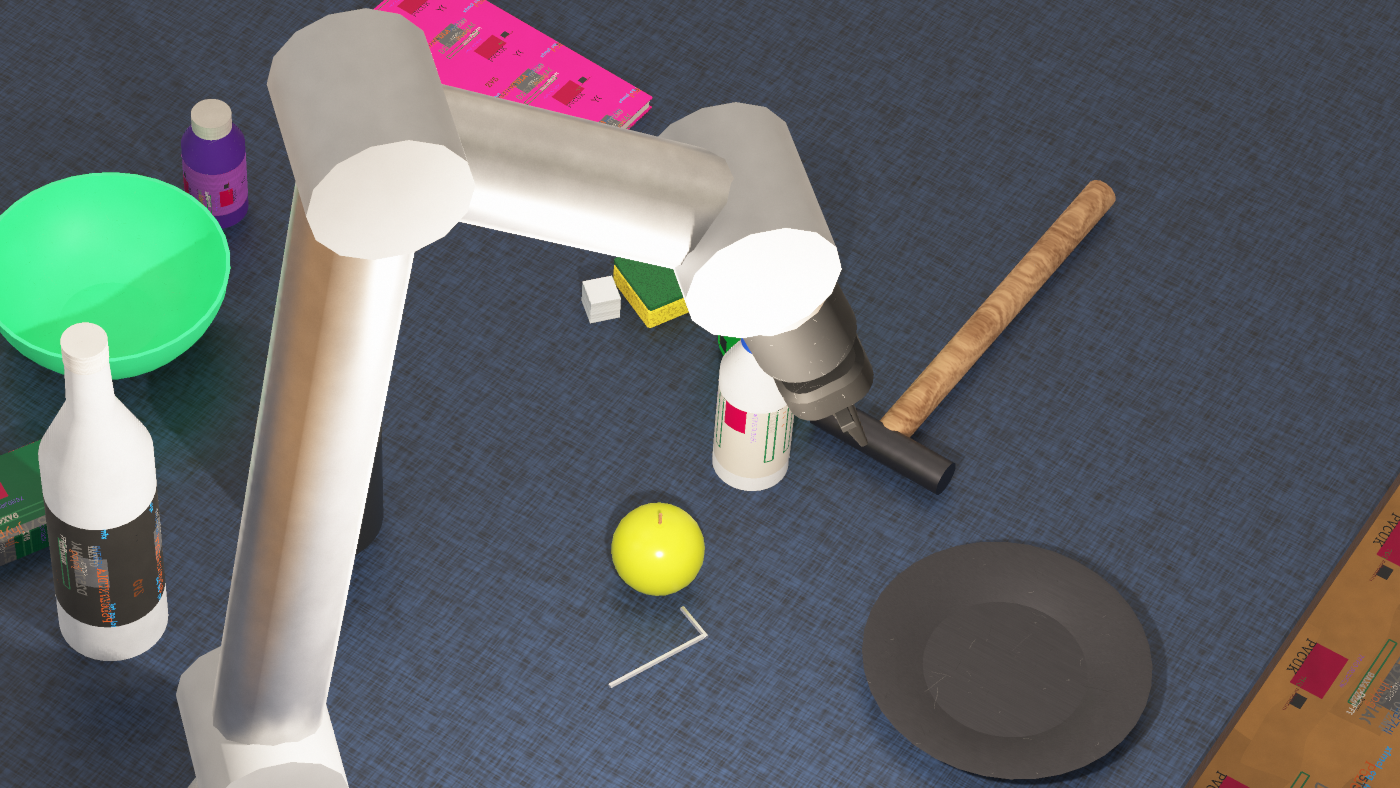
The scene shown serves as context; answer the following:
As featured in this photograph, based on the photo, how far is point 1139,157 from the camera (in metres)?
3.111

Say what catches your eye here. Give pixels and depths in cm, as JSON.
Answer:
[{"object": "cube", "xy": [601, 299], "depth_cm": 295.9}, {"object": "bowl", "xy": [110, 269], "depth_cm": 297.6}]

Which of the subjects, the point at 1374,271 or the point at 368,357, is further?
the point at 1374,271

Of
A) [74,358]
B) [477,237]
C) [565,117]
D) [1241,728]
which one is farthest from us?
[1241,728]

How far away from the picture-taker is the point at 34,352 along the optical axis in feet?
9.353

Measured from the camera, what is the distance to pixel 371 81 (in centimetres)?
212.0

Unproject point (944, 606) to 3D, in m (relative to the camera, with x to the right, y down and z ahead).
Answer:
(0.173, 0.151, 2.816)

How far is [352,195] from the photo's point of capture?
6.941ft

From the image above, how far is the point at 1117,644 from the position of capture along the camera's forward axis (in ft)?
9.172

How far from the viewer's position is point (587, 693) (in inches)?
108.70

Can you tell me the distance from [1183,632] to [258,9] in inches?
35.81

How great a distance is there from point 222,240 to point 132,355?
0.412 ft

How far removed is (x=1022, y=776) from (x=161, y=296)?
748mm

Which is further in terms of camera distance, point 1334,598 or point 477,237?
point 1334,598

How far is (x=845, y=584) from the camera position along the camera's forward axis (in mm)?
2832

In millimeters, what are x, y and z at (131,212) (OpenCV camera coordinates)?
(-425, -136, 2973)

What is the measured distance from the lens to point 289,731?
250.8 centimetres

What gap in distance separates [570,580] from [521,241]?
0.322 m
